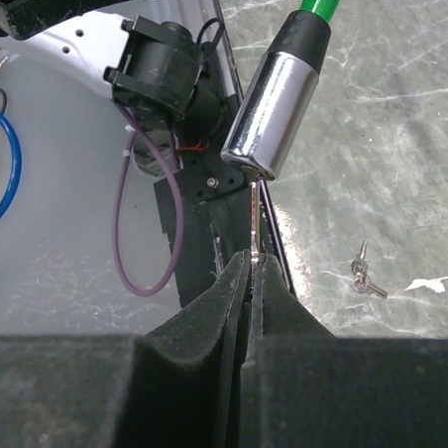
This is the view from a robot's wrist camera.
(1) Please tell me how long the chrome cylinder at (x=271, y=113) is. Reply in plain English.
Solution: End to end, the chrome cylinder at (x=271, y=113) spans about 0.041 metres.
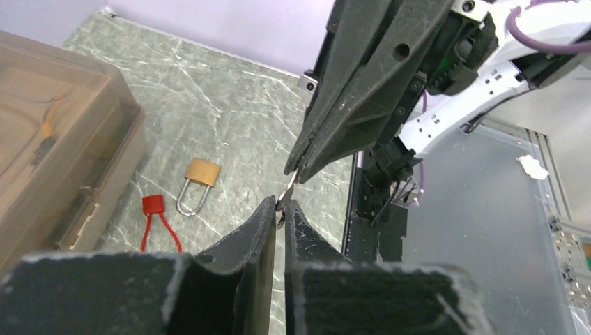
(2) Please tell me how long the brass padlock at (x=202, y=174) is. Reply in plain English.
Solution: End to end, the brass padlock at (x=202, y=174) spans about 0.111 metres.
